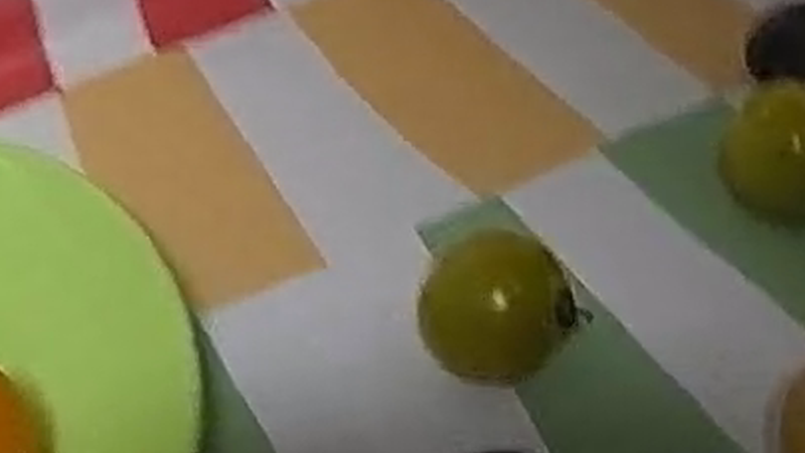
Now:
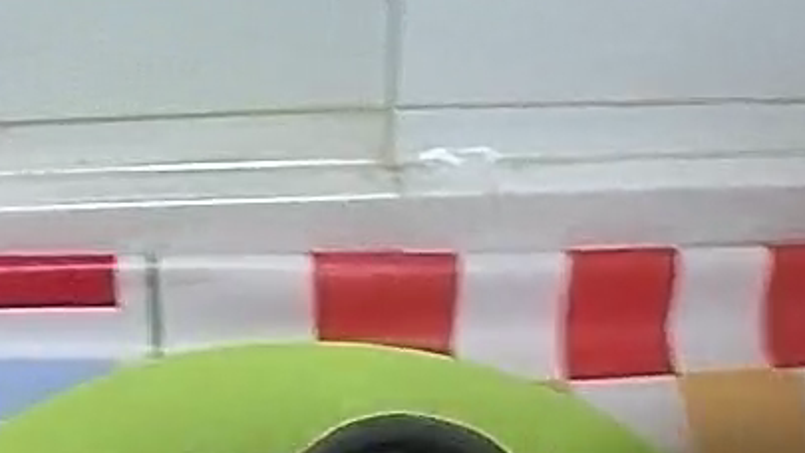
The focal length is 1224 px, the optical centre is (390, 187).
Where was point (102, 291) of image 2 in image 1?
out of view
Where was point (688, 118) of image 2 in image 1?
out of view
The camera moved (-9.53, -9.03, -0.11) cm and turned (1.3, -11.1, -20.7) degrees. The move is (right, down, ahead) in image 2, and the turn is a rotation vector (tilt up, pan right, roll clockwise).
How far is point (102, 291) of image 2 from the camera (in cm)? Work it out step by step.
Match in image 1: out of view, so can't triangulate
Depth by eye ≈ 33.0 cm
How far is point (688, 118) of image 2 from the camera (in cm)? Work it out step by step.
Match in image 1: out of view, so can't triangulate
Depth by eye ≈ 34.5 cm
